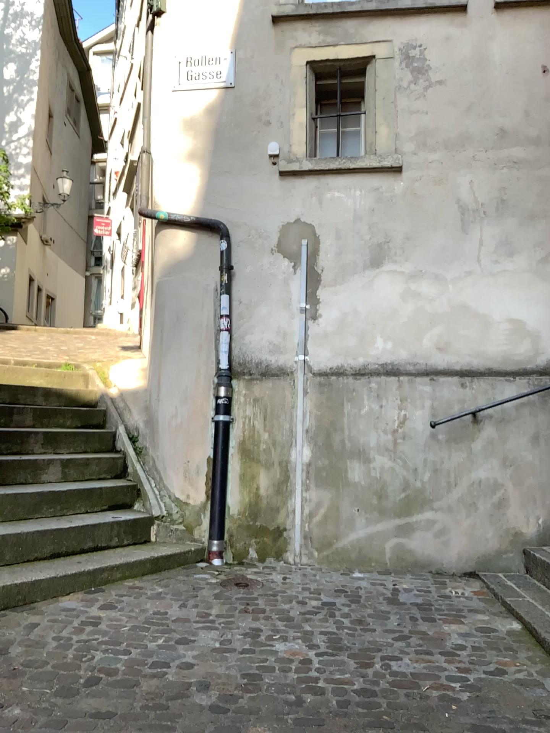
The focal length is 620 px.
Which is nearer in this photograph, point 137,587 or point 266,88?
point 137,587

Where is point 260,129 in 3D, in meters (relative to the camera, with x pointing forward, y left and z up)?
(4.71, 0.12, 1.80)

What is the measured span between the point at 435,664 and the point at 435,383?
208cm

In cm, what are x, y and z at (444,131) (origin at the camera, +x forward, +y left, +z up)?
(454, -124, 172)

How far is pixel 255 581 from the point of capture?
3.60 metres

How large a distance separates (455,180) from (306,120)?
121cm

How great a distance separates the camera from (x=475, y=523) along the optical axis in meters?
4.00

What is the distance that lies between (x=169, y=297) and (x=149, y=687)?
2.96 m

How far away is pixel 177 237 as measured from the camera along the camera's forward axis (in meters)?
4.78

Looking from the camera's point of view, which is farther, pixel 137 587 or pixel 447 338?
pixel 447 338

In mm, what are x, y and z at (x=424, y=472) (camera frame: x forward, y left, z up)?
(4109, -987, -722)

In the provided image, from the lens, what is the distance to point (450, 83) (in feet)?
15.0

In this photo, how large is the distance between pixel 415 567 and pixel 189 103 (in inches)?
151

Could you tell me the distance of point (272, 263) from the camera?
4582 millimetres

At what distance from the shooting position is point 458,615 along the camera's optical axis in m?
3.10

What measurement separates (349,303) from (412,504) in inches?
57.7

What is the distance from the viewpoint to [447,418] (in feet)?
13.7

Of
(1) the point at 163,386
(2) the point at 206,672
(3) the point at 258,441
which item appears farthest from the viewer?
(1) the point at 163,386

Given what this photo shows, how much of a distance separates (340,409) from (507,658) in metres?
1.98

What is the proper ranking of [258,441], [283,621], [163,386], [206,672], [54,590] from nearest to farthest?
[206,672], [283,621], [54,590], [258,441], [163,386]

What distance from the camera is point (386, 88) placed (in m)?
4.62

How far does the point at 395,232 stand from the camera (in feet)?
14.8

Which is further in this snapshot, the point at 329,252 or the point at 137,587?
the point at 329,252
